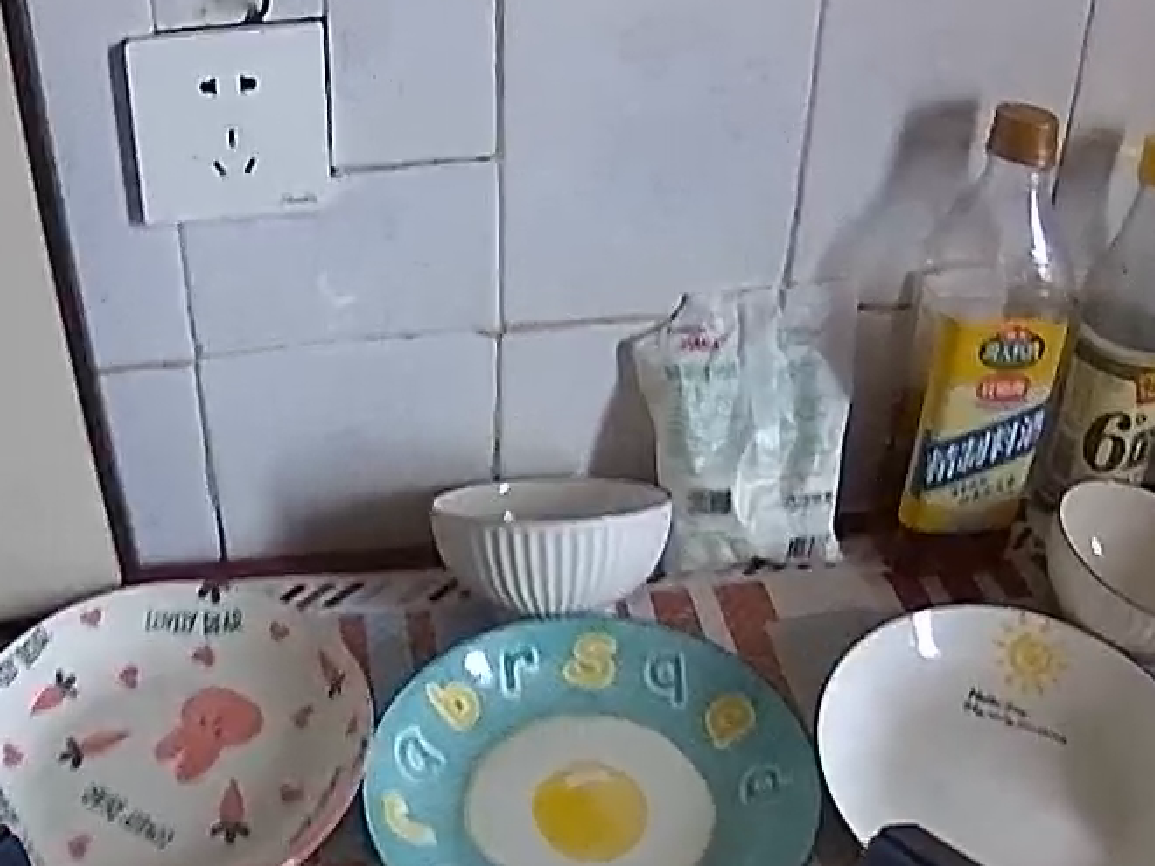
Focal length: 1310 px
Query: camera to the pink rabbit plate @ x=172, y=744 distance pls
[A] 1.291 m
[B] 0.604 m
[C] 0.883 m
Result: [B]
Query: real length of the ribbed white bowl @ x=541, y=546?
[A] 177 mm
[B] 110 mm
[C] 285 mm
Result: [B]
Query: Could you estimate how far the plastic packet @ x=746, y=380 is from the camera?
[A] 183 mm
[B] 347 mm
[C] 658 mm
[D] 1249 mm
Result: [C]
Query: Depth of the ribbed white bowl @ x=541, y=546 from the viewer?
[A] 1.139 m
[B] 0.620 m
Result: [B]
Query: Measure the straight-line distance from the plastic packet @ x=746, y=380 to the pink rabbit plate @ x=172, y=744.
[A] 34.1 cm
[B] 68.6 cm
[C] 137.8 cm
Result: [A]
